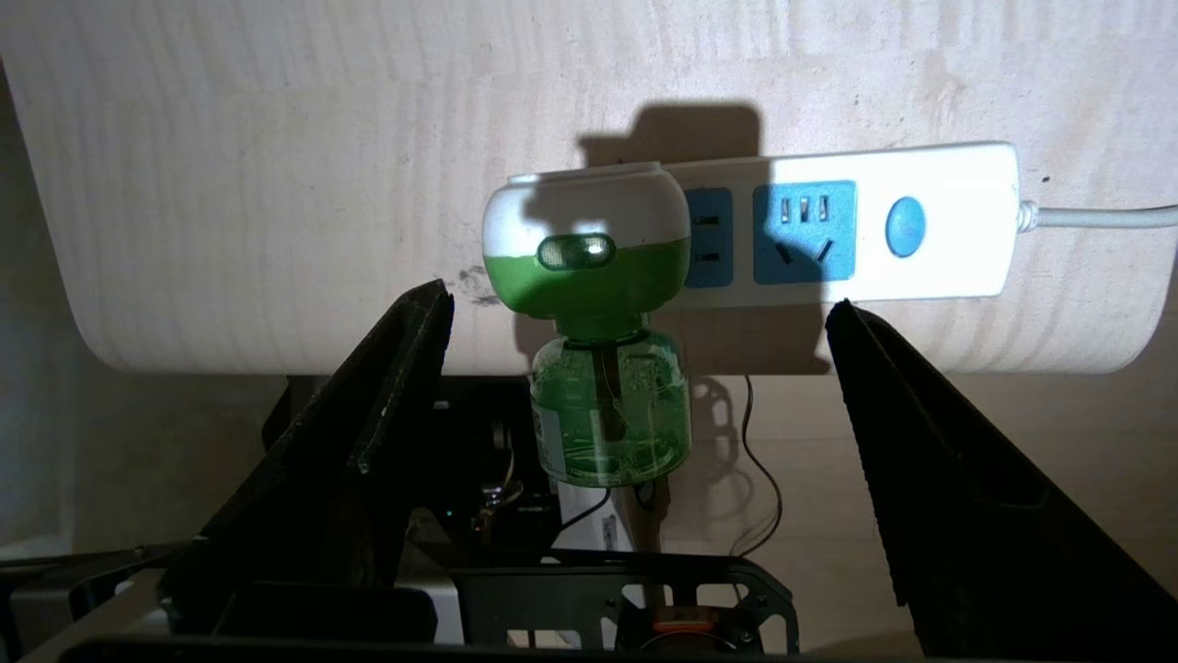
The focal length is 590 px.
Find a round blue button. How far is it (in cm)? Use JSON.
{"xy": [906, 217], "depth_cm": 20.4}
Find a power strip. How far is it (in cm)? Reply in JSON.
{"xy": [860, 226], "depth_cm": 20.8}
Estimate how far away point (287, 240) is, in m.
0.286
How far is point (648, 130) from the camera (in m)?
0.245
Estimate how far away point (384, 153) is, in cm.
26.7
